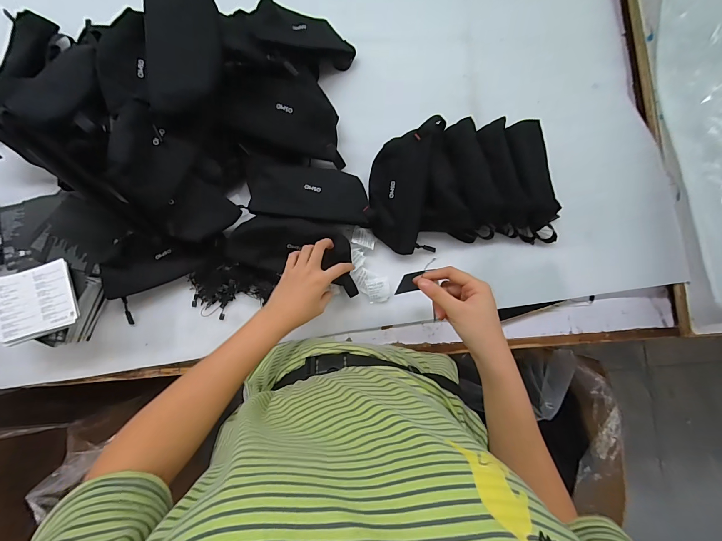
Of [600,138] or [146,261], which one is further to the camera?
[600,138]

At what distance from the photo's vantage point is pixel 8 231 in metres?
0.504

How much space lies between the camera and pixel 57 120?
434 mm

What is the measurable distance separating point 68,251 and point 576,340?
2.834ft

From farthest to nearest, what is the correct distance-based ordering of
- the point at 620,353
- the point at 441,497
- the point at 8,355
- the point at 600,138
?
the point at 620,353 > the point at 600,138 > the point at 8,355 > the point at 441,497

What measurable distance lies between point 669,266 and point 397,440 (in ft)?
2.037

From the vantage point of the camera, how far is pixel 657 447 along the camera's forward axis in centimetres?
131.6

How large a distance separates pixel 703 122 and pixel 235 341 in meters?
0.817

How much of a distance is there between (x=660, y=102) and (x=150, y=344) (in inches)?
38.76

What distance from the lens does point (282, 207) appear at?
522 millimetres

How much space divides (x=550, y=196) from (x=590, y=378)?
0.458 meters

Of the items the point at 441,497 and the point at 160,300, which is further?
the point at 160,300

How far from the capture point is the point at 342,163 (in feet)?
1.847

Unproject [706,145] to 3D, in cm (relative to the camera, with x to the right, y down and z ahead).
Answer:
(57.4, -20.9, 53.3)

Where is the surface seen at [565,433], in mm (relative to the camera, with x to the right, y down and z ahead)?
(515, 411, 809)

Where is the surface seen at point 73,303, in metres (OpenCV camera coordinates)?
(-0.408, 0.047, 0.454)

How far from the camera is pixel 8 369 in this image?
0.503 m

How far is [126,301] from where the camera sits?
1.679 ft

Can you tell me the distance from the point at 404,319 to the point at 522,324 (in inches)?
8.35

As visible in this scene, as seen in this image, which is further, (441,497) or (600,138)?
(600,138)

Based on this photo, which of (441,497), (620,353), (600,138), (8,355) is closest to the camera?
(441,497)

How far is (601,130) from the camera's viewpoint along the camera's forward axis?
1.970 feet

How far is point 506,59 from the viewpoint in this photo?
643 mm
